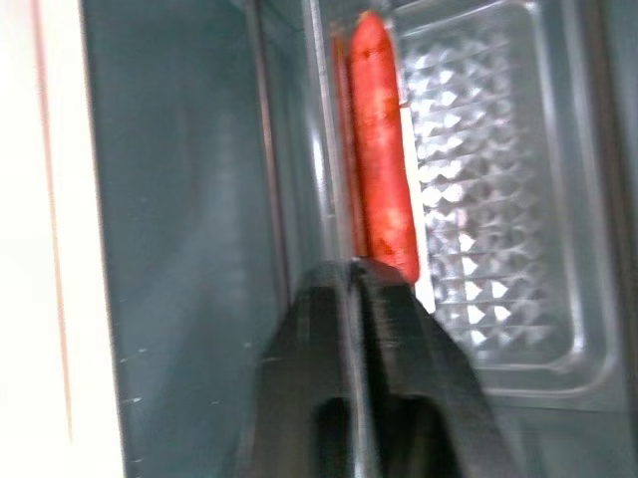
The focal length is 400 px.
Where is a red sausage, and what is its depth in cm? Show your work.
Position in the image: (375, 90)
Endpoints: (357, 151), (402, 146)
Apparent size = √((402 − 357)² + (151 − 146)²) = 45 px
Actual size ≈ 1.3 cm
Depth = focal length × actual size ÷ apparent size = 400 × 1.3 ÷ 45 = 11.6 cm
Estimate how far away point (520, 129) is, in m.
0.224
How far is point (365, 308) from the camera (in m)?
0.074
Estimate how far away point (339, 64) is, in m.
0.108
